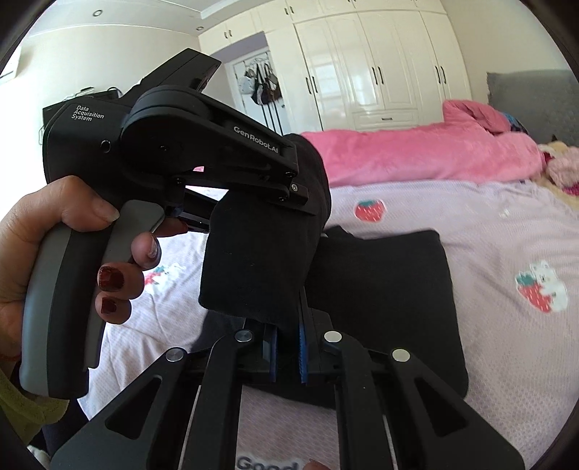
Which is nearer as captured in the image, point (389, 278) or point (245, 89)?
point (389, 278)

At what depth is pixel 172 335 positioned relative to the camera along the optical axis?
0.224 m

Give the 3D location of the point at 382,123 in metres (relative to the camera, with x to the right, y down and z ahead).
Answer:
(1.113, -1.344, 2.178)

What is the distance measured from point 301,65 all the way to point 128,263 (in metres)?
2.889

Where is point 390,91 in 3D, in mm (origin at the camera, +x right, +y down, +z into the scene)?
(1183, -1680, 1939)

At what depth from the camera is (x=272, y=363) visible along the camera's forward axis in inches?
2.71

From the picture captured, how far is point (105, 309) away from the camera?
0.067 m

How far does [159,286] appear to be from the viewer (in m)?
0.328

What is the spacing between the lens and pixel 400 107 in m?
2.002

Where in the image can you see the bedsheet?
(507, 224)

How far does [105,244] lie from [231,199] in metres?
0.066

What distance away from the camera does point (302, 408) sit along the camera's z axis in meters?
0.130

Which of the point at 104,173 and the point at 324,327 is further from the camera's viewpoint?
the point at 324,327

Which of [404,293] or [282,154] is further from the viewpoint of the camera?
[404,293]

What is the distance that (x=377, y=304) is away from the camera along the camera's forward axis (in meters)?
0.187

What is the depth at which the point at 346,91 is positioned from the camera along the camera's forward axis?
2.119m

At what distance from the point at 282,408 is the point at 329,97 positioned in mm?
2793

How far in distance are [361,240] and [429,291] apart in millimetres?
129
